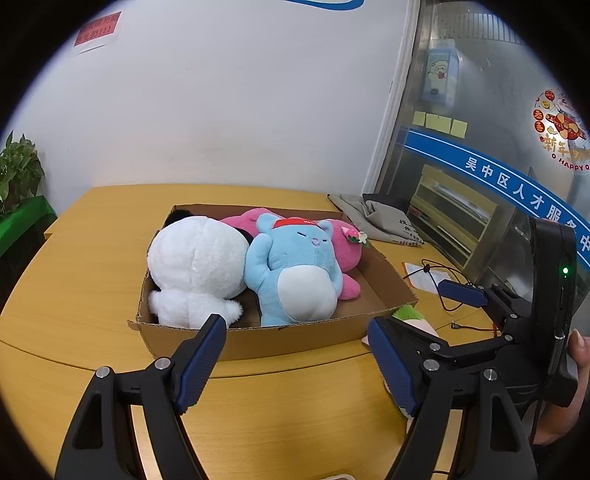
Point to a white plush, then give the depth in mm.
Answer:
(197, 268), 273 mm

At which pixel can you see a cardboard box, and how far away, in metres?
(258, 342), 0.273 metres

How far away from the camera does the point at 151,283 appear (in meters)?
0.29

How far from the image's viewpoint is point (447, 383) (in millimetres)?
60

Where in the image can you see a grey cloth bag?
[372, 218]

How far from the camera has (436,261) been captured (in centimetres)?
70.1

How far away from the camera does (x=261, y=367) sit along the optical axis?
0.966 ft

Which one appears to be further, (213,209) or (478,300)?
(213,209)

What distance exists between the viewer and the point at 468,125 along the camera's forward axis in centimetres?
59.1

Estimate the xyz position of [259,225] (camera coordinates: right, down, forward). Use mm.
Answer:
(-60, -49, 374)

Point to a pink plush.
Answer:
(347, 244)

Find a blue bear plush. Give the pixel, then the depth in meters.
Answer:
[295, 273], 0.309 meters

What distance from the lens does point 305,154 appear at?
870 mm

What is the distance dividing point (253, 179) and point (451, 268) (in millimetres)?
820

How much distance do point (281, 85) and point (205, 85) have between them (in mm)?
274

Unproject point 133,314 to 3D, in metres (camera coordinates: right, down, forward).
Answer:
(-0.269, 0.099, 0.300)

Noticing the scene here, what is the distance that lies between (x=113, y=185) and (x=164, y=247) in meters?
0.73

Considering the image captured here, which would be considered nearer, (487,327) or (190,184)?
(487,327)

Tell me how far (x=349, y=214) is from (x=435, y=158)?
0.48 metres

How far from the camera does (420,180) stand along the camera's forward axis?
34.62 inches

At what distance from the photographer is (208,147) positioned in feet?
2.40

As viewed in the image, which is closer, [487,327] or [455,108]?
[487,327]
